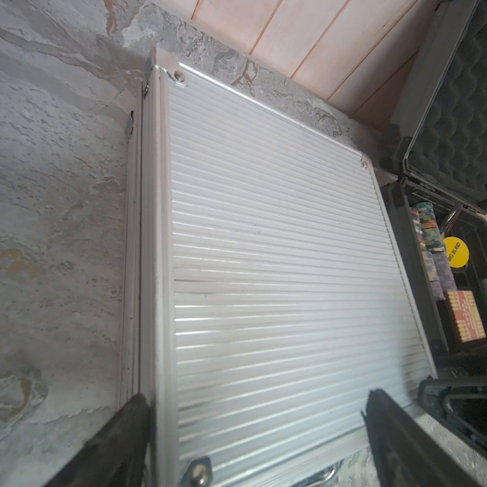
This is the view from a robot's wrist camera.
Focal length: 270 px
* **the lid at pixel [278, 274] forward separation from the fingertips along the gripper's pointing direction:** 6.0 cm
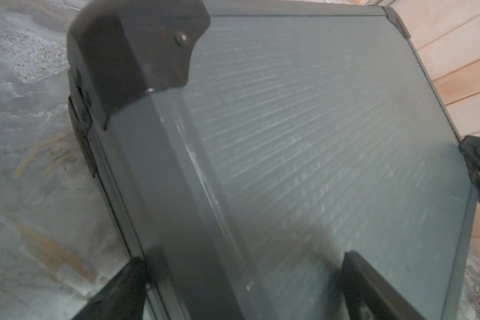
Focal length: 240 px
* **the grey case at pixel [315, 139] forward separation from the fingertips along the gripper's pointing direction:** 3.5 cm
